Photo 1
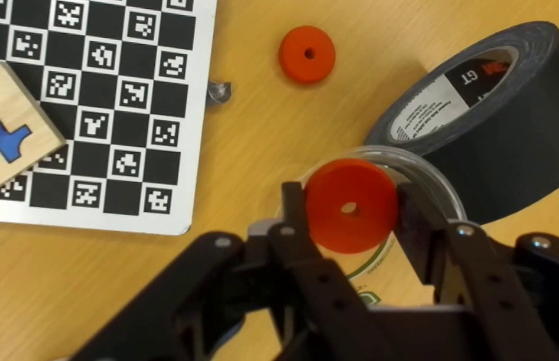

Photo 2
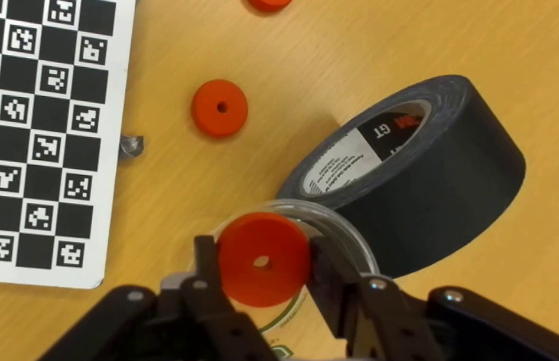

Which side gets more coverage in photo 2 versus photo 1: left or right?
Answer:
Right.
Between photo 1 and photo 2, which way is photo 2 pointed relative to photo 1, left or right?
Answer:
Right.
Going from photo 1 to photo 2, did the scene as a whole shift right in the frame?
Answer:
No.
